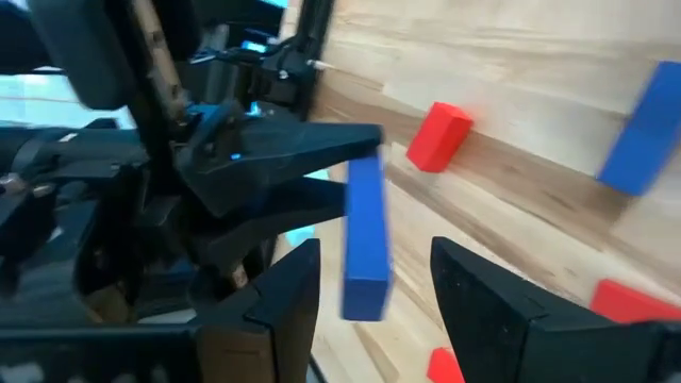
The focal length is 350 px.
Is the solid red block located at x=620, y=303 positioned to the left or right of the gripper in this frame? right
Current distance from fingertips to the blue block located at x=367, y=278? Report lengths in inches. about 0.4 in
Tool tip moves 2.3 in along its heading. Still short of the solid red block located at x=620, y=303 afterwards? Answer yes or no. yes
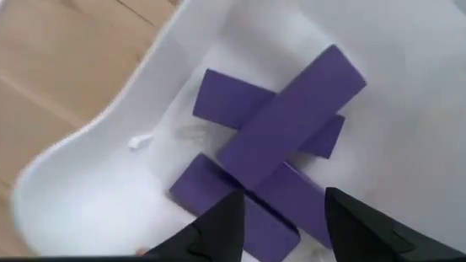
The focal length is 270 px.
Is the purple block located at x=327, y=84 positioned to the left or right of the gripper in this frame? right
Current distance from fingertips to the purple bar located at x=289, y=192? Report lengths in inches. about 1.5 in
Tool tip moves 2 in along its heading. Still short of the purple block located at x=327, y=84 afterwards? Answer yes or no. no
